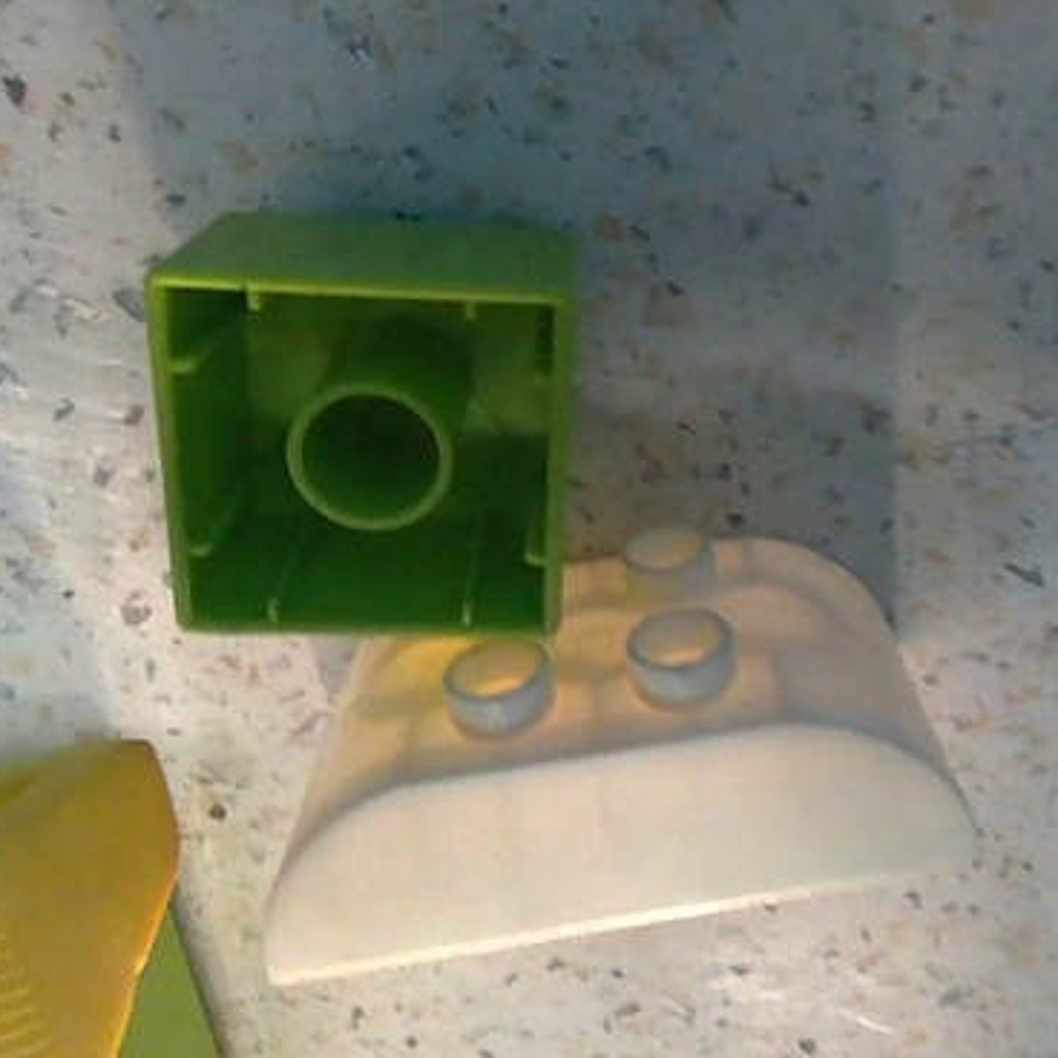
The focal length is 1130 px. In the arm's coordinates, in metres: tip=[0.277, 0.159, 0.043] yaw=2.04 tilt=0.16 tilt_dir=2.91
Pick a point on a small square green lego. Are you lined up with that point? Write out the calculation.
Small square green lego: at (360, 375)
Spot straight below the gripper: (715, 789)
Error right in the picture ≈ -0.028 m
Error up in the picture ≈ 0.034 m
Picture right, in the arm's axes = (cos(yaw), sin(yaw)) = (cos(2.04), sin(2.04)) = (-0.452, 0.892)
Picture up, in the arm's axes = (-sin(yaw), cos(yaw)) = (-0.892, -0.452)
Move = error right · picture right + error up · picture up = -0.028 · (-0.452, 0.892) + 0.034 · (-0.892, -0.452) = (-0.018, -0.040) m
Goal = tip + move = (0.277, 0.159) + (-0.018, -0.040) = (0.259, 0.119) m
Length of the move = √((-0.018)² + (-0.040)²) = 0.044 m
Lined up (within 0.02 m)? 0.044 ≥ 0.02, so no
